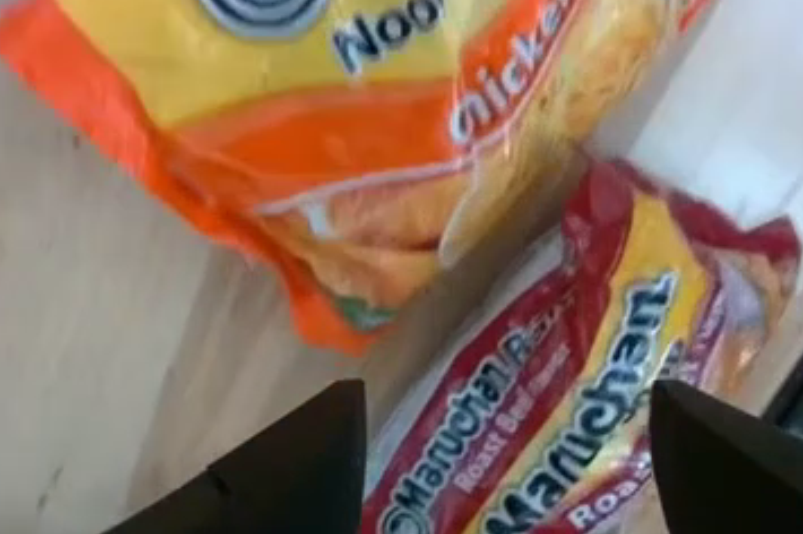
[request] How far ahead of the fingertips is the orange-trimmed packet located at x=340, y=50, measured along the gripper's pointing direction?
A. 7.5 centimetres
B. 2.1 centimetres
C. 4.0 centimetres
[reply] C.
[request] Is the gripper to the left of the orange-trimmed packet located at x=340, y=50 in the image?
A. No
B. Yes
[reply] A.
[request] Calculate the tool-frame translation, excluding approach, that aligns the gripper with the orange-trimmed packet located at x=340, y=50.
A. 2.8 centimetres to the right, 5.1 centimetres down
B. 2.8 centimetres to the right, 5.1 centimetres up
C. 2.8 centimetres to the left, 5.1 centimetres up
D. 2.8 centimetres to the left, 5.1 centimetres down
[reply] C.
